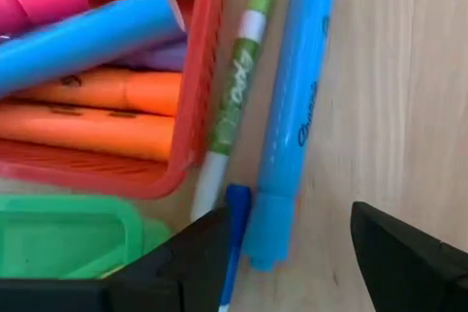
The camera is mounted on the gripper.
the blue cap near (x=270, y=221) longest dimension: 2.8cm
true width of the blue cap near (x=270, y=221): 1.6cm
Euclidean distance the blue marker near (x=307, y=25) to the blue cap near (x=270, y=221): 7.3cm
